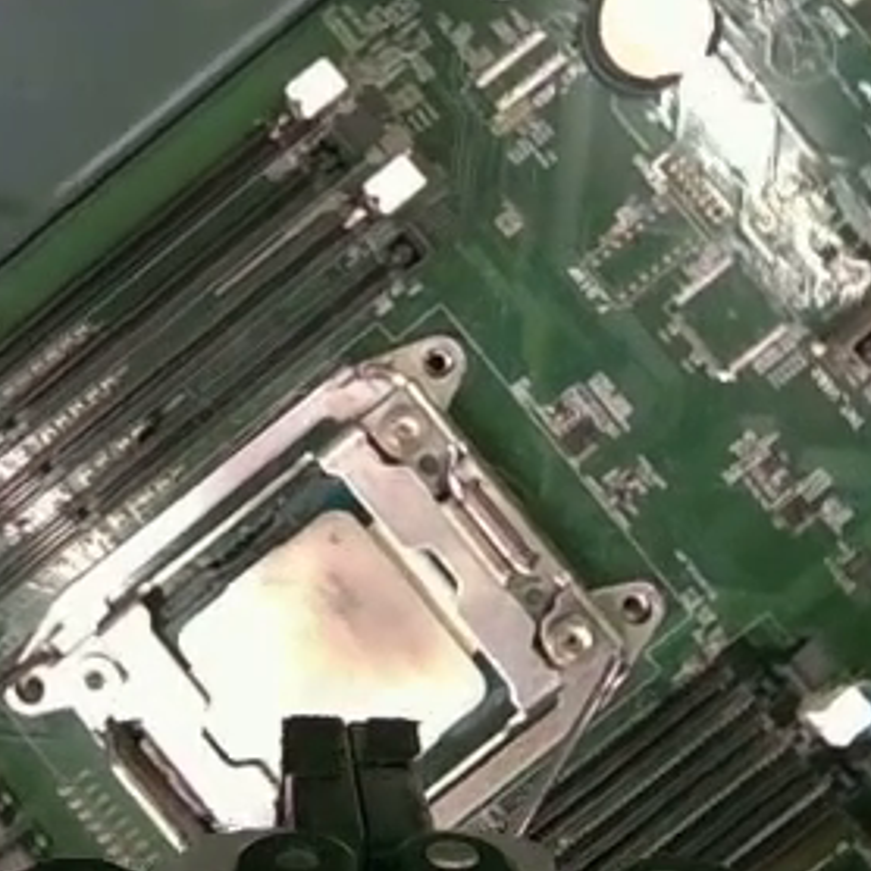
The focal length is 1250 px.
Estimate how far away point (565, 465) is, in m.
0.22
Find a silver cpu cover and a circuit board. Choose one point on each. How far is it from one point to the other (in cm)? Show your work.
Silver cpu cover: pixel (346, 571), depth ≈ 21.4 cm
Circuit board: pixel (762, 377), depth ≈ 21.9 cm
Difference in the image plane ≈ 8.1 cm
Depth difference = 21.9 - 21.4 = 0.5 cm
Total distance = √(difference in the image plane² + depth difference²) = √(8.1² + 0.5²) = 8.1 cm
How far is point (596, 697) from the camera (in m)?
0.22
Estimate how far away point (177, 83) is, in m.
0.21
